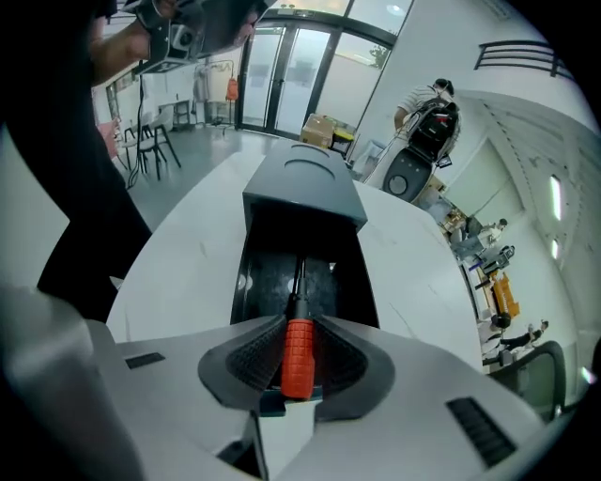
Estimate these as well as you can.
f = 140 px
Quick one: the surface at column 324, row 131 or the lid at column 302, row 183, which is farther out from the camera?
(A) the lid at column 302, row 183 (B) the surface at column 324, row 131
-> B
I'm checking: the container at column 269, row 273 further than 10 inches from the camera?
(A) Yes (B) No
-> B
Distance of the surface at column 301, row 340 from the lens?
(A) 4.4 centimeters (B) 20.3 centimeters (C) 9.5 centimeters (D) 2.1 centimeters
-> C
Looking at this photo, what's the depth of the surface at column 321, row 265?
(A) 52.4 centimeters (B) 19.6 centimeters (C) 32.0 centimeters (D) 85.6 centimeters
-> B
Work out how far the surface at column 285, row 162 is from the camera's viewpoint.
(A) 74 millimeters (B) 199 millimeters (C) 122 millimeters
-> B
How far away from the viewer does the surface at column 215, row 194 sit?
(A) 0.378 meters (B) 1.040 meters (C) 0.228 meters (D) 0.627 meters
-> C
